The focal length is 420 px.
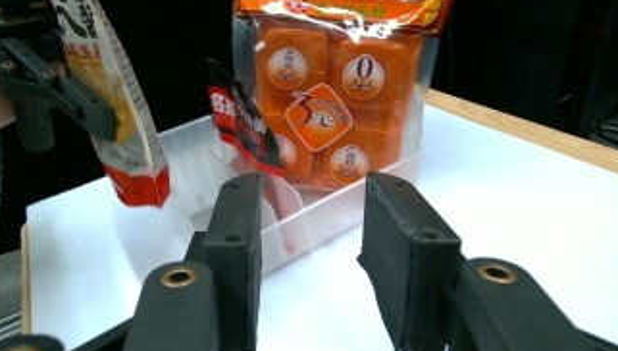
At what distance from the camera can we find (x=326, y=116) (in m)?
0.384

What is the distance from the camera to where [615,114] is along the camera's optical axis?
5.853ft

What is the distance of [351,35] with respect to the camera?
360 mm

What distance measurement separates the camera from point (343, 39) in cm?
36.2

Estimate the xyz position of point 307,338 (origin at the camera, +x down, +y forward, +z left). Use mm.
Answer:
(112, 288, 2)

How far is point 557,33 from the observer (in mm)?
1444

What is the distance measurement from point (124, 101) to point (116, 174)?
0.191 ft

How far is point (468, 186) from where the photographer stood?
41.6cm

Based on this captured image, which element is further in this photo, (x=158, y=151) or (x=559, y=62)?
(x=559, y=62)

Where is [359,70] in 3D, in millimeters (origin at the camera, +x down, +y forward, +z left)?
(-91, 367, -43)

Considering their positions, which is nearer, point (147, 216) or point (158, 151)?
point (158, 151)

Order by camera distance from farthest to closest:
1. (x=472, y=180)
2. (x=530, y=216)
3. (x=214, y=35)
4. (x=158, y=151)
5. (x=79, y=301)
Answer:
(x=214, y=35), (x=472, y=180), (x=530, y=216), (x=79, y=301), (x=158, y=151)

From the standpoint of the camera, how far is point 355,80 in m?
0.370

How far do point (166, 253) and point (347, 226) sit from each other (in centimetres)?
16.7

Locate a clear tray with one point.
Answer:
(187, 153)

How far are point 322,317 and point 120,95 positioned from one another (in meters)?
0.202

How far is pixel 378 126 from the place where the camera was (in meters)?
0.382

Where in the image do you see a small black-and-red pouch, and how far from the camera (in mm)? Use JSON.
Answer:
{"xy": [241, 124], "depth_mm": 332}

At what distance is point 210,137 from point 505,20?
1.432m
